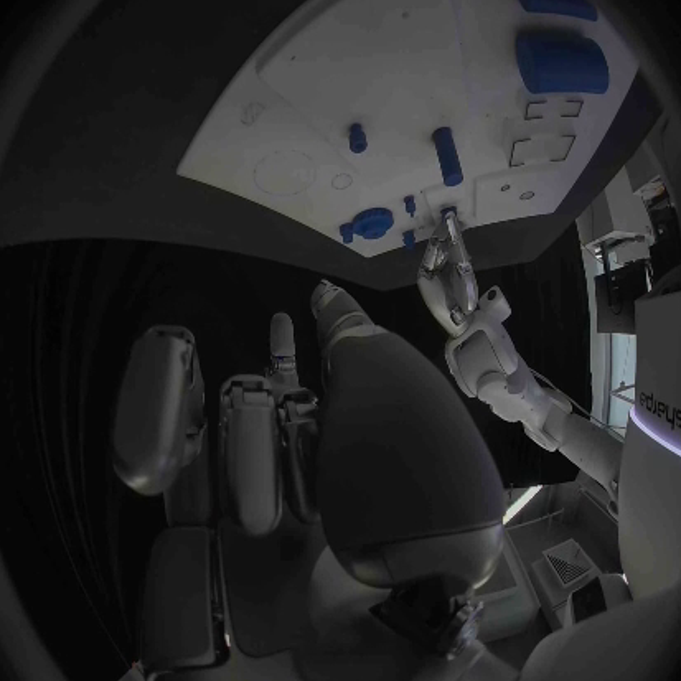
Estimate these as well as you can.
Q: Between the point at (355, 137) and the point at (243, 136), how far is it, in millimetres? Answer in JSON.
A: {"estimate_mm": 87}
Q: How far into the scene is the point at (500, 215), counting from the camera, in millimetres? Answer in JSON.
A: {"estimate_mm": 296}
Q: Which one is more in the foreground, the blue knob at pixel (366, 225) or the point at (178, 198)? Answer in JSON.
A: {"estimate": "point at (178, 198)"}
